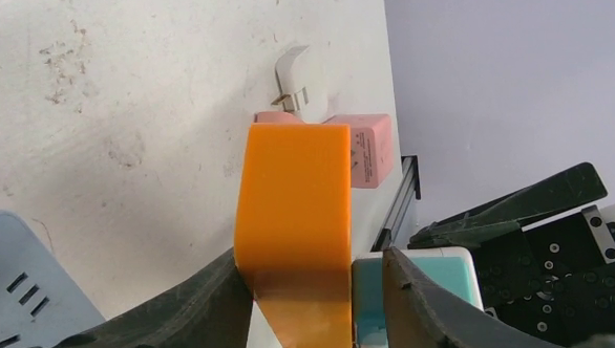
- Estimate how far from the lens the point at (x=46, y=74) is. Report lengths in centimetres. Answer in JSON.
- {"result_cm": 19.4}
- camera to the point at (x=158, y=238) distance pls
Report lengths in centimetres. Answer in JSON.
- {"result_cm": 25.2}
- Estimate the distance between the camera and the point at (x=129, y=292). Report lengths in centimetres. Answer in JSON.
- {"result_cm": 23.2}
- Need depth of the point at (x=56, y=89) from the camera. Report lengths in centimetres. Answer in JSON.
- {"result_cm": 19.8}
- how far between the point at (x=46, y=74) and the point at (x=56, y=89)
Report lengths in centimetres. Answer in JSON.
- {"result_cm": 0.7}
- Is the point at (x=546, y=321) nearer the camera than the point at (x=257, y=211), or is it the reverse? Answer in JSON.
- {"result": "point at (x=257, y=211)"}
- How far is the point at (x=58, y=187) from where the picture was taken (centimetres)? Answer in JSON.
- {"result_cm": 19.8}
